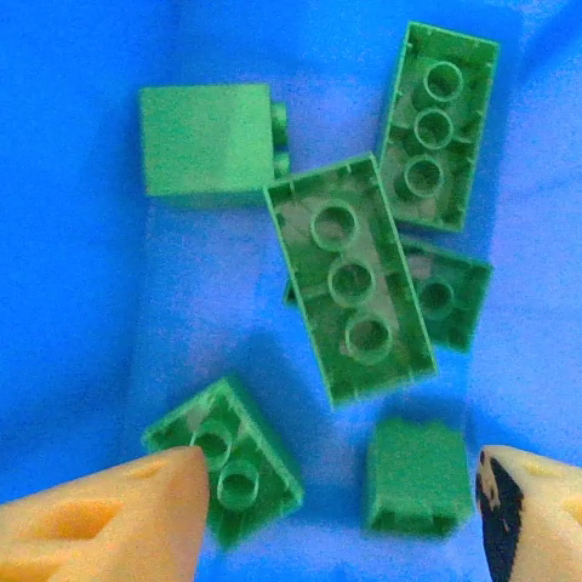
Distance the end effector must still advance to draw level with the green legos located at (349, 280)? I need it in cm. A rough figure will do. approximately 6 centimetres
